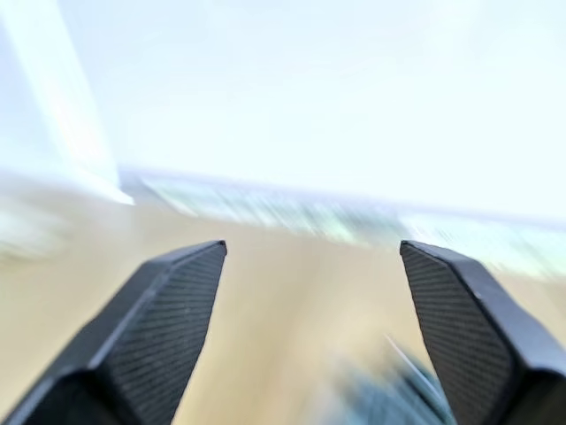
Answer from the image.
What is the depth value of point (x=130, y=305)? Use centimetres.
5.8
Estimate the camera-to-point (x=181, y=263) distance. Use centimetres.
7.2
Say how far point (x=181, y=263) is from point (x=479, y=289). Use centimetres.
7.3
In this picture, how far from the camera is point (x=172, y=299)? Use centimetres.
6.7
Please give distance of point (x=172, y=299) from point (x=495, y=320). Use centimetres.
7.2
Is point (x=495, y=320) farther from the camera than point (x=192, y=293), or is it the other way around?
point (x=192, y=293)
